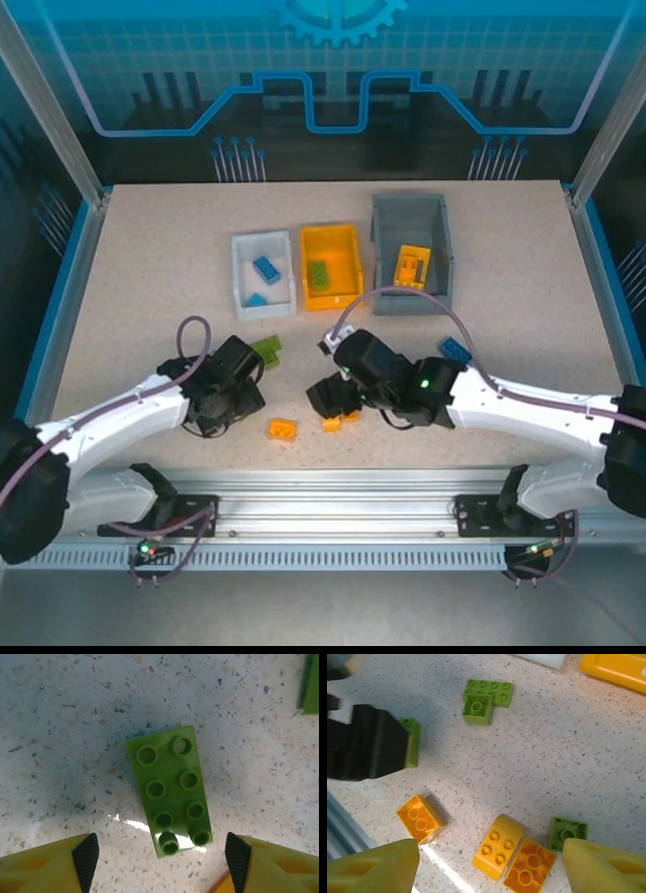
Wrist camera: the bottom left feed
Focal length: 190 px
Q: how far are the fingertips from the flat green eight-stud plastic brick @ (169,795)? Round it.
1 inch
